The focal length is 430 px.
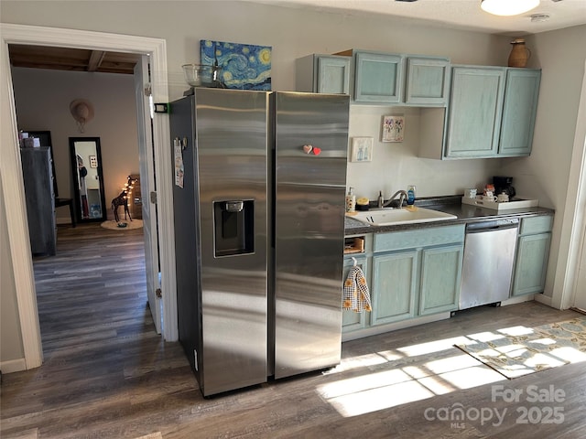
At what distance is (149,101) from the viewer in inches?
119

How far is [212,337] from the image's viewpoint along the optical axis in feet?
8.29

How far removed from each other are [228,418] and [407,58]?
2798mm

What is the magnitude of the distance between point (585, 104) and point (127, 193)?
253 inches

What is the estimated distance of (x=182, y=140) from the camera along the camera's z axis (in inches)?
102

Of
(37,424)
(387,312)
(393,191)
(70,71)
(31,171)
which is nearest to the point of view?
(37,424)

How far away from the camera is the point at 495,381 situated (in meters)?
2.80

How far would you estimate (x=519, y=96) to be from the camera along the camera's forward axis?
12.7 feet

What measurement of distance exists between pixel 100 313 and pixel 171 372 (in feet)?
4.14

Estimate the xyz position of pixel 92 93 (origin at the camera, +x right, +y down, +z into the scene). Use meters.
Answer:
(-3.25, -2.04, 7.02)

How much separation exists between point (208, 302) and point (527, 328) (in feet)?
8.74

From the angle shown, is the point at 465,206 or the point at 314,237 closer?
the point at 314,237

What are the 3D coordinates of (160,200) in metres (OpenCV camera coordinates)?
(-0.93, -0.13, 3.06)

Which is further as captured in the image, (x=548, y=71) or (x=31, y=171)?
(x=31, y=171)

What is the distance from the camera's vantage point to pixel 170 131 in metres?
2.94

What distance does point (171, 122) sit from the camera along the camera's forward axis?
2885 mm

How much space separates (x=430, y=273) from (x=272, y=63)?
2.02 meters

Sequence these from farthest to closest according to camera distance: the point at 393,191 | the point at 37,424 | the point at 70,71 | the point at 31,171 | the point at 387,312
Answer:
the point at 70,71 → the point at 31,171 → the point at 393,191 → the point at 387,312 → the point at 37,424

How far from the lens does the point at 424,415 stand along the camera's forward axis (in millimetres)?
2473

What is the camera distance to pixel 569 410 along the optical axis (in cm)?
252

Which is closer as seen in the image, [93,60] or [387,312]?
[387,312]

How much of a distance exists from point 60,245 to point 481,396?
212 inches

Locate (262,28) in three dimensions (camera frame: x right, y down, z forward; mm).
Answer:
(-219, -1365, 3100)
